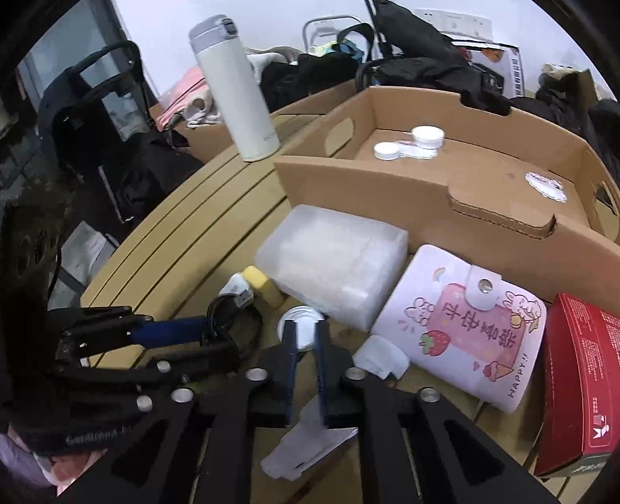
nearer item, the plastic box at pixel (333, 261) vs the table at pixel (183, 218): The plastic box.
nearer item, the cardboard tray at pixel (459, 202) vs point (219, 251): The cardboard tray at pixel (459, 202).
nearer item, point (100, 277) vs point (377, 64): Point (100, 277).
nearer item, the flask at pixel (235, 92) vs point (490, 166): Point (490, 166).
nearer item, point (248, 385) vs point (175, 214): Point (248, 385).
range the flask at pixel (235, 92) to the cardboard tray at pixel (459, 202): 0.289 m.
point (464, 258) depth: 0.131 m.
